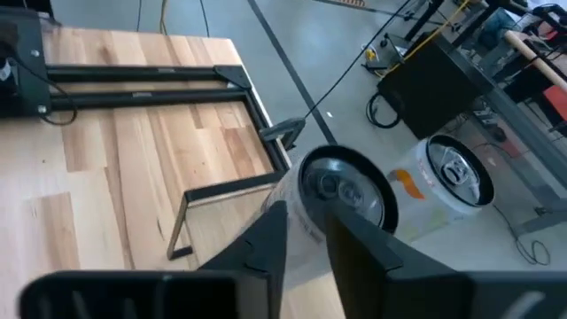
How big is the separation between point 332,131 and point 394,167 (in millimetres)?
1737

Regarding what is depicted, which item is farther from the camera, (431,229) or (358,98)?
(358,98)

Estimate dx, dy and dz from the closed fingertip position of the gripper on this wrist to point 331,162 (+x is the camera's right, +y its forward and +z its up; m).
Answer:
(0.015, 0.034, 0.018)

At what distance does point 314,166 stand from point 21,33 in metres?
0.525

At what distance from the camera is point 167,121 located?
47.1 centimetres

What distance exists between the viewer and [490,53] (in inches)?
83.22

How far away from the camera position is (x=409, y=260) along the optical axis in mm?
62

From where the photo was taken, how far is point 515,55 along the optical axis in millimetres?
2019

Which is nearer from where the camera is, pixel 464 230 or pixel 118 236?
pixel 118 236

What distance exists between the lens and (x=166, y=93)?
481 millimetres

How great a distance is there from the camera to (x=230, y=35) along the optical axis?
202.8 cm

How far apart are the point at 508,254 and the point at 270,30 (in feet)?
7.771

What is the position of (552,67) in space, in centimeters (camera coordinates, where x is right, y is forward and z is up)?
(169.7, 177.8, 58.6)

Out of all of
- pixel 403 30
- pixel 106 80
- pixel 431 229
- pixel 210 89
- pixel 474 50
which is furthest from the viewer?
pixel 403 30

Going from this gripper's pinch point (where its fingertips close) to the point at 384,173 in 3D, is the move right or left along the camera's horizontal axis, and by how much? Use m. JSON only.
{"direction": "right", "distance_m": 0.065}

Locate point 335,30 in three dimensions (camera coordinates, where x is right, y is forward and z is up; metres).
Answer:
(0.516, 2.705, 1.239)

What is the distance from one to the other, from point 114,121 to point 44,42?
18.4cm

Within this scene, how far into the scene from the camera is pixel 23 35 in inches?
16.55

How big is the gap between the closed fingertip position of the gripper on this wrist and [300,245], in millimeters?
28

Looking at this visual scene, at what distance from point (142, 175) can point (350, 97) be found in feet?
6.606

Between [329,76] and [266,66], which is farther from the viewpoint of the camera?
[329,76]

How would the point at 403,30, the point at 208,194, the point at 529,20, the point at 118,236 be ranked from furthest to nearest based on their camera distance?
1. the point at 403,30
2. the point at 529,20
3. the point at 118,236
4. the point at 208,194

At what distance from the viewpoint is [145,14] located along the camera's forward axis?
5.912ft

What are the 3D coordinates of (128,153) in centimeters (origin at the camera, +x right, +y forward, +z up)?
(-22.1, 41.6, 1.1)

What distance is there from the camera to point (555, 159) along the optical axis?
71.50 inches

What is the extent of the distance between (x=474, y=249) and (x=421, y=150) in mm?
2112

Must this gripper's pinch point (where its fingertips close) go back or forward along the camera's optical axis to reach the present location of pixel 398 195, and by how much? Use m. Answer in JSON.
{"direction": "forward", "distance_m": 0.082}
